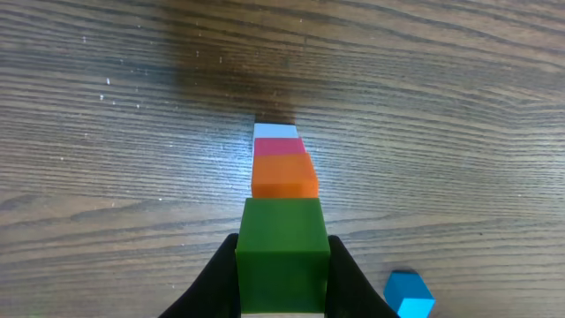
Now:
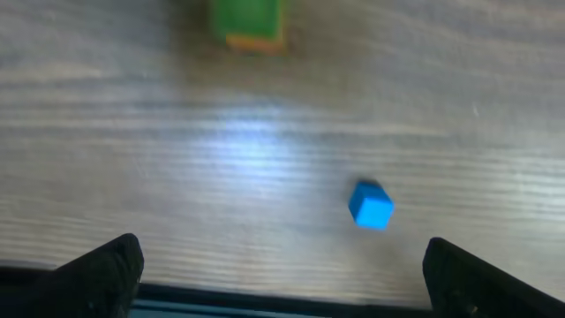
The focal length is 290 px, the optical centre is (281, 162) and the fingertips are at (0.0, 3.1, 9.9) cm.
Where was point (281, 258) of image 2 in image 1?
out of view
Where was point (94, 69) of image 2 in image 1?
[108, 199]
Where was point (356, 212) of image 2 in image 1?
[396, 309]
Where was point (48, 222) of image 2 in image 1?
out of view
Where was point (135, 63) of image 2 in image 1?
[149, 190]
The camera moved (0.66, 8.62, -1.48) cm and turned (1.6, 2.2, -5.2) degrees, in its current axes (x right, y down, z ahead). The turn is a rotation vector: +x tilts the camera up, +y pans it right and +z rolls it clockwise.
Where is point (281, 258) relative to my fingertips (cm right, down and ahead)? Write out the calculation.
Same point in image 1: out of view, so can't triangulate
Depth by eye ≈ 28.1 cm
Right of the camera = (x - centre x) * depth / focal length = (281 - 281) * 28.1 / 290 = 0.0 cm
Down from the camera = (y - centre y) * depth / focal length = (258 - 162) * 28.1 / 290 = 9.3 cm
Offset = (right, down, depth) - fingertips = (0.0, 9.3, 28.1) - (0.0, 3.1, 9.9) = (0.0, 6.2, 18.2) cm
Between the fingers? no
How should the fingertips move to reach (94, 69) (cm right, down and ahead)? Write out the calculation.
Same point in image 1: (108, 199)
Lens distortion: small
Without the rotation = (108, 199) rotated by (-1.6, -2.2, 5.2) degrees = (89, 191)
Disparity in y = 191 - 69 = 122 px
Pixels from centre = 191 - 162 = 29 px
Depth = (focal length * move down - pixels from centre * move ahead) / disparity = (290 * 8.62 - 29 * (-1.48)) / 122 = (2499.8 - (-42.92)) / 122 = 2542.72 / 122 = 20.8 cm
Right of the camera ≈ -13.6 cm
Down from the camera ≈ -6.7 cm
Offset = (right, down, depth) - fingertips = (-13.6, -6.7, 20.8) - (0.0, 3.1, 9.9) = (-13.6, -9.8, 10.9) cm
Between the fingers? no
